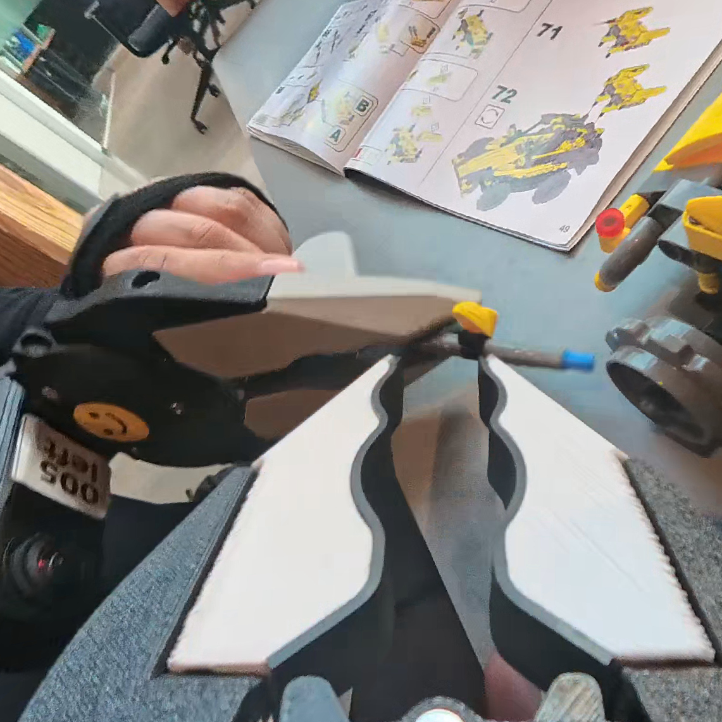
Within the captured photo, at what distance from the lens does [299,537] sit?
0.262 feet

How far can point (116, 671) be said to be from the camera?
0.06m

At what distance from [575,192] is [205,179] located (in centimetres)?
14.9

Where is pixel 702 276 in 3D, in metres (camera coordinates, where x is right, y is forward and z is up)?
(0.084, 0.115, 0.020)

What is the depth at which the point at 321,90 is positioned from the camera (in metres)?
0.36

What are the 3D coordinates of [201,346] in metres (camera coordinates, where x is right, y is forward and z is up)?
(-0.049, 0.176, 0.003)

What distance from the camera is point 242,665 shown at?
6.2cm

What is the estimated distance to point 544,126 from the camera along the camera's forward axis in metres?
0.23

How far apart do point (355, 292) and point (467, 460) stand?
0.07 meters

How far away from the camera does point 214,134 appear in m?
3.32

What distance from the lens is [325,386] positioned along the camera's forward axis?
184 mm

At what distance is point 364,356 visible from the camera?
18.3 centimetres

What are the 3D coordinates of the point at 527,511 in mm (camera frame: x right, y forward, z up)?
(28, 79, -25)

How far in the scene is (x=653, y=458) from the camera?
12.7 cm
